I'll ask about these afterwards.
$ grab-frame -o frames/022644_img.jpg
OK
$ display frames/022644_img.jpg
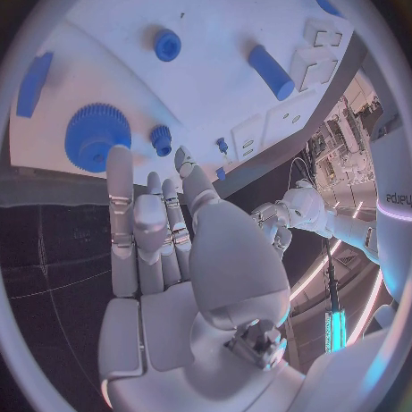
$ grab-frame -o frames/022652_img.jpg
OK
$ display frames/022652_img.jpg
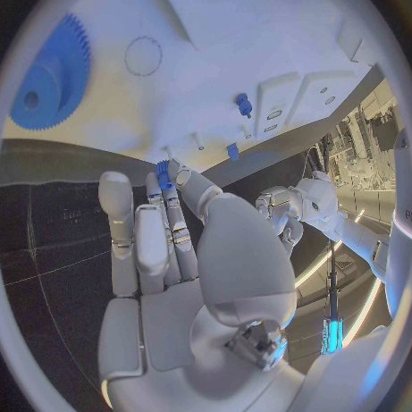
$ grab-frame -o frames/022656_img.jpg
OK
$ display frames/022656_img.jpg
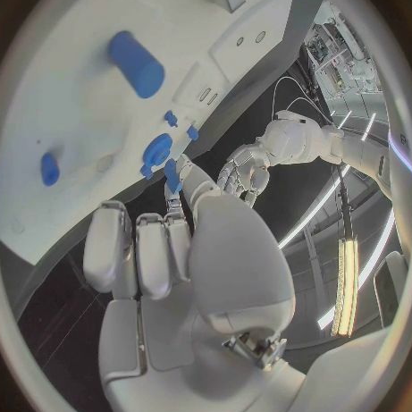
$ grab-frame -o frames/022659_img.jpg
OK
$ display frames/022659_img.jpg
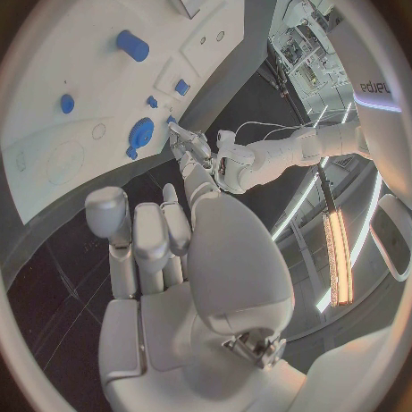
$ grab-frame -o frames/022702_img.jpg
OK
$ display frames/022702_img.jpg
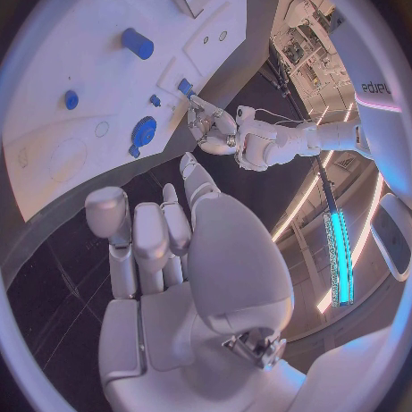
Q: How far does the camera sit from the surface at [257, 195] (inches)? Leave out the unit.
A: 44.0
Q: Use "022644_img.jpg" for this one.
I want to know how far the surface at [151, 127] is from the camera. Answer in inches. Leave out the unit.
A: 4.2
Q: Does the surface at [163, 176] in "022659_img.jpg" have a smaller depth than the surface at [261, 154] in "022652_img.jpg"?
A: No
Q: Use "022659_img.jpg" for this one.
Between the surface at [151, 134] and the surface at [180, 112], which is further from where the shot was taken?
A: surface at [180, 112]
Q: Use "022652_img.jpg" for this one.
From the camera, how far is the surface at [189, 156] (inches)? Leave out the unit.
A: 8.1
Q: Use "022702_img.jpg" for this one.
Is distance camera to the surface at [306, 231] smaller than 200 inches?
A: Yes
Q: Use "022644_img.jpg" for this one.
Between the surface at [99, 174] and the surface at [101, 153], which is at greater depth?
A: surface at [99, 174]
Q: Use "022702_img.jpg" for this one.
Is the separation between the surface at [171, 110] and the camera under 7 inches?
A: No
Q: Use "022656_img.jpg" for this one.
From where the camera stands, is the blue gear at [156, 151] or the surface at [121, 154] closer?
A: surface at [121, 154]
